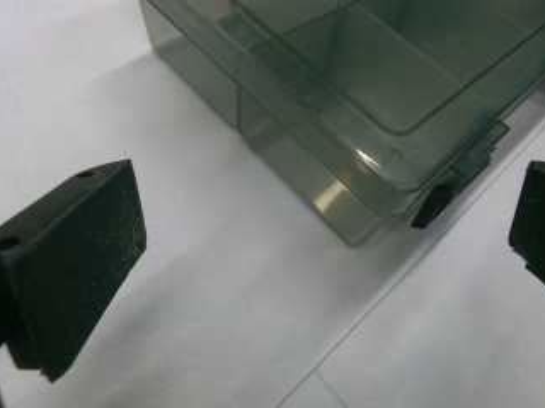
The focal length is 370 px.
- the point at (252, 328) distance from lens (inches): 4.5
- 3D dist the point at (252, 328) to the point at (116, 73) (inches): 4.7
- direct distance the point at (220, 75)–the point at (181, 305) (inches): 3.1
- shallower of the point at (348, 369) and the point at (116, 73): point at (348, 369)
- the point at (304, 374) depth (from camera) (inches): 4.3
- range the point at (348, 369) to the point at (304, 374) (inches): 0.5
